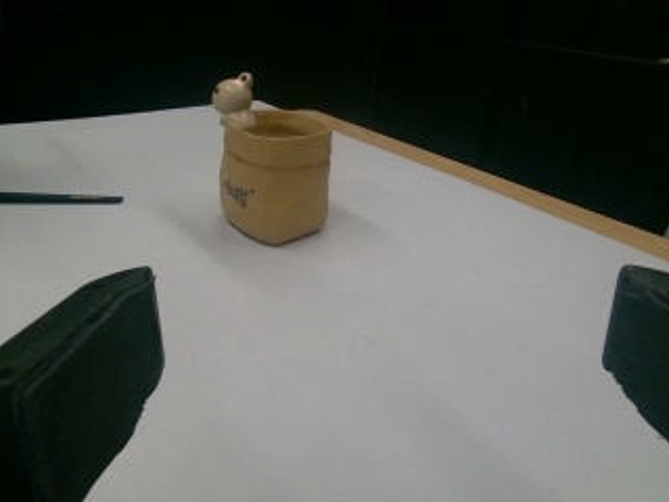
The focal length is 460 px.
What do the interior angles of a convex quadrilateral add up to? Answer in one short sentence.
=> They add up to 360 degrees.
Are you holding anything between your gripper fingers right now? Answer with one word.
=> No
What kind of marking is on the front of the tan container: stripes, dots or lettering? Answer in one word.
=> Lettering
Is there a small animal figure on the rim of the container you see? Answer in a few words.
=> Yes, there is.
Please verify whether the lens is less than 660 mm from the point at (17, 195). Yes or no?
=> Yes
